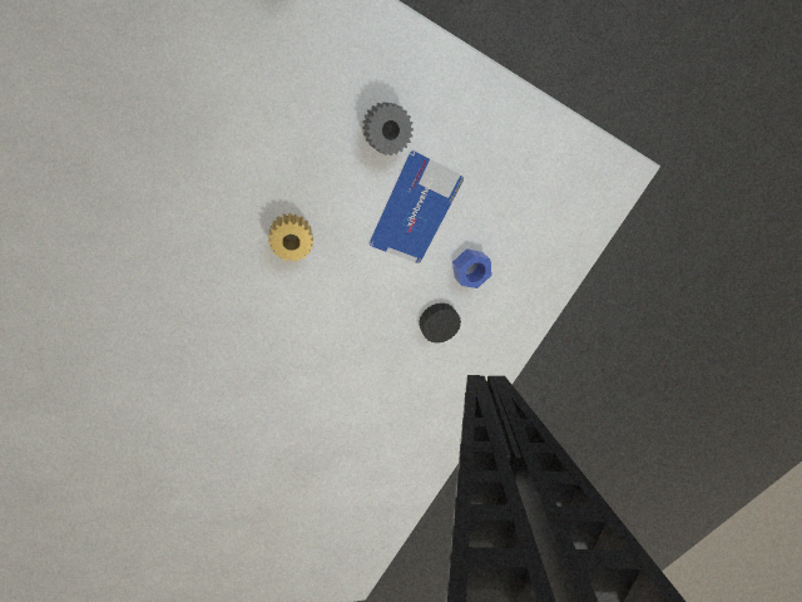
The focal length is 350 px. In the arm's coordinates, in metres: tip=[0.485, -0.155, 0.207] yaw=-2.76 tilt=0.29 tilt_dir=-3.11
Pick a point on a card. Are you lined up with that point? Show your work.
Card: pixel (416, 207)
Going straight down, the gripper lands at: (371, 211)
Error right in the picture ≈ 0.039 m
Error up in the picture ≈ 0.001 m
Picture right, in the arm's axes = (cos(yaw), sin(yaw)) = (cos(-2.76), sin(-2.76)) = (-0.928, -0.372)
Picture up, in the arm's axes = (-sin(yaw), cos(yaw)) = (0.372, -0.928)
Move = error right * picture right + error up * picture up = 0.039 * (-0.928, -0.372) + 0.001 * (0.372, -0.928) = (-0.036, -0.015) m
Goal = tip + move = (0.485, -0.155) + (-0.036, -0.015) = (0.449, -0.170) m
Length of the move = sqrt((-0.036)^2 + (-0.015)^2) = 0.039 m
Lined up (within 0.02 m)? 0.039 >= 0.02, so no
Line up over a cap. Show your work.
Cap: pixel (440, 322)
Going straight down, the gripper lands at: (371, 211)
Error right in the picture ≈ 0.066 m
Error up in the picture ≈ -0.116 m
Picture right, in the arm's axes = (cos(yaw), sin(yaw)) = (cos(-2.76), sin(-2.76)) = (-0.928, -0.372)
Picture up, in the arm's axes = (-sin(yaw), cos(yaw)) = (0.372, -0.928)
Move = error right * picture right + error up * picture up = 0.066 * (-0.928, -0.372) + (-0.116) * (0.372, -0.928) = (-0.104, 0.083) m
Goal = tip + move = (0.485, -0.155) + (-0.104, 0.083) = (0.381, -0.072) m
Length of the move = sqrt((-0.104)^2 + 0.083^2) = 0.133 m
Already lined up (within 0.02 m)? 0.133 >= 0.02, so no
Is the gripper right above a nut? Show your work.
Nut: pixel (476, 274)
Going straight down, the gripper lands at: (371, 211)
Error right in the picture ≈ 0.102 m
Error up in the picture ≈ -0.067 m
Picture right, in the arm's axes = (cos(yaw), sin(yaw)) = (cos(-2.76), sin(-2.76)) = (-0.928, -0.372)
Picture up, in the arm's axes = (-sin(yaw), cos(yaw)) = (0.372, -0.928)
Move = error right * picture right + error up * picture up = 0.102 * (-0.928, -0.372) + (-0.067) * (0.372, -0.928) = (-0.120, 0.024) m
Goal = tip + move = (0.485, -0.155) + (-0.120, 0.024) = (0.365, -0.131) m
Length of the move = sqrt((-0.120)^2 + 0.024^2) = 0.122 m
Lined up (within 0.02 m)? 0.122 >= 0.02, so no
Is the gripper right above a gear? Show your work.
Gear: pixel (397, 129)
Going straight down, the gripper lands at: (371, 211)
Error right in the picture ≈ 0.017 m
Error up in the picture ≈ 0.064 m
Picture right, in the arm's axes = (cos(yaw), sin(yaw)) = (cos(-2.76), sin(-2.76)) = (-0.928, -0.372)
Picture up, in the arm's axes = (-sin(yaw), cos(yaw)) = (0.372, -0.928)
Move = error right * picture right + error up * picture up = 0.017 * (-0.928, -0.372) + 0.064 * (0.372, -0.928) = (0.008, -0.066) m
Goal = tip + move = (0.485, -0.155) + (0.008, -0.066) = (0.493, -0.221) m
Length of the move = sqrt(0.008^2 + (-0.066)^2) = 0.066 m
Lined up (within 0.02 m)? 0.066 >= 0.02, so no
